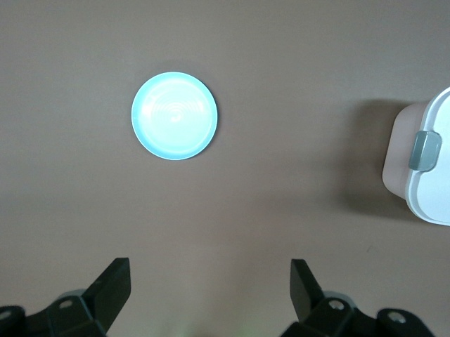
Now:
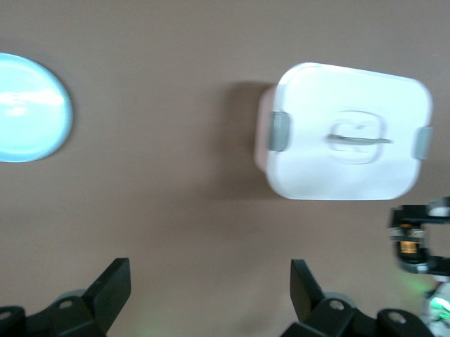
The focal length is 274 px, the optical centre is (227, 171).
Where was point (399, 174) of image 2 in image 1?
out of view
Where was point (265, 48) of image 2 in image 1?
[405, 66]
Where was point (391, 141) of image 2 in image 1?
out of view
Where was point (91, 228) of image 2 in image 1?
[218, 224]
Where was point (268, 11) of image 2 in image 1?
[413, 28]
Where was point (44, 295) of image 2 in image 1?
[172, 276]
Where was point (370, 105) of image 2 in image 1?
out of view
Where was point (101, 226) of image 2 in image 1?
[226, 223]
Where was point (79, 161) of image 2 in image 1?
[216, 164]
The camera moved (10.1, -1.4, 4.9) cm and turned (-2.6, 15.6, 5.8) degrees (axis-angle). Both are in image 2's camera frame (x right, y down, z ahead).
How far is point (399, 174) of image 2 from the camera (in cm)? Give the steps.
Match in image 1: out of view, so can't triangulate
Depth ≈ 54.2 cm
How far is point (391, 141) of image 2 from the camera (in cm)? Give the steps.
Match in image 1: out of view, so can't triangulate
Depth ≈ 52.0 cm
